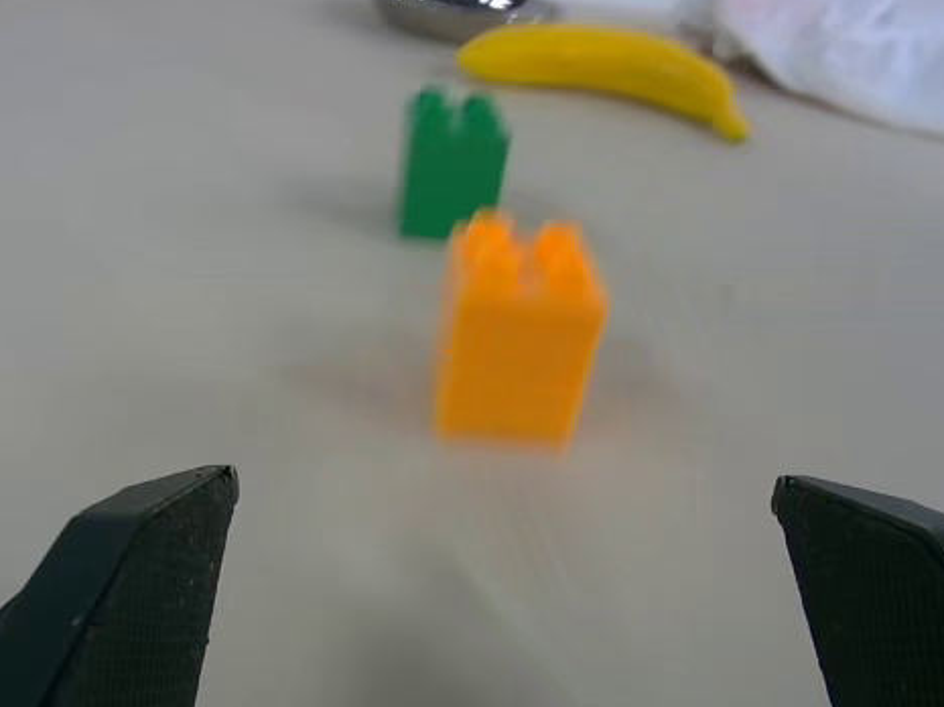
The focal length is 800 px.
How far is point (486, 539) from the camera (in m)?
0.17
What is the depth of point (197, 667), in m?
0.09
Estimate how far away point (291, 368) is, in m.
0.21
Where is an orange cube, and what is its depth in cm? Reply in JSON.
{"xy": [518, 326], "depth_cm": 18.0}
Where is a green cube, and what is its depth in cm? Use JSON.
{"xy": [453, 159], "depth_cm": 26.9}
